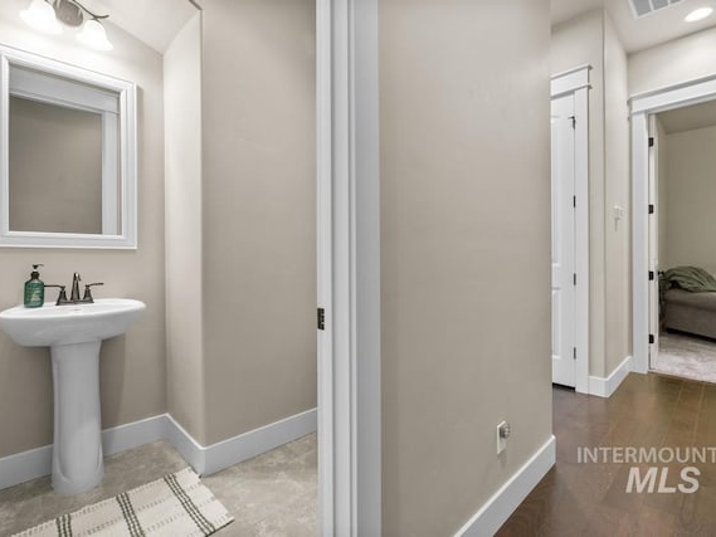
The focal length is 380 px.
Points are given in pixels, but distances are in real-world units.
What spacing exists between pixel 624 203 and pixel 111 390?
3.86 metres

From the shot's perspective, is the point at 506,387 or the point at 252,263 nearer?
the point at 506,387

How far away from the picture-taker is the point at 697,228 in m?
5.43

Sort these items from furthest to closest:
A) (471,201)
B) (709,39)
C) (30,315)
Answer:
(709,39) → (30,315) → (471,201)

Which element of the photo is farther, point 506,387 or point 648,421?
point 648,421

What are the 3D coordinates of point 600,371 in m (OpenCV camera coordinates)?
(1.73, 0.73, 2.73)

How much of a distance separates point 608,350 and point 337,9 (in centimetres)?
289

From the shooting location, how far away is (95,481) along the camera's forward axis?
5.67 feet

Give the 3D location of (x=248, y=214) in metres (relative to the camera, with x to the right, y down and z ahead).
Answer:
(-0.57, -0.28, 1.97)

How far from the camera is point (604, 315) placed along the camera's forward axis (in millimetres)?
2731

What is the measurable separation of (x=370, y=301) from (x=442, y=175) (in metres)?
0.49

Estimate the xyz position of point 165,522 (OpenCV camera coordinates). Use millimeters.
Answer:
(-756, 997, 1498)

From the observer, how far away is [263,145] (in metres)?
2.02

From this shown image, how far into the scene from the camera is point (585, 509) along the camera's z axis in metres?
1.54

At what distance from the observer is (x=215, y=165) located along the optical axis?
183cm

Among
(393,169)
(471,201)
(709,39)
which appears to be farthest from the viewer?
(709,39)

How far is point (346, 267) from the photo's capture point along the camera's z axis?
3.01 feet

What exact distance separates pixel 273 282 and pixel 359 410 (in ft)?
4.21

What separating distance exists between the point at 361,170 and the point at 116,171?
1.76 metres

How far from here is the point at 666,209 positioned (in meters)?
5.70

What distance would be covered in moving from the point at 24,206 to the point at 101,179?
37 cm

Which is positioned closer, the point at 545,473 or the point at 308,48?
the point at 545,473

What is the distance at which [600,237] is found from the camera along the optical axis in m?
2.74
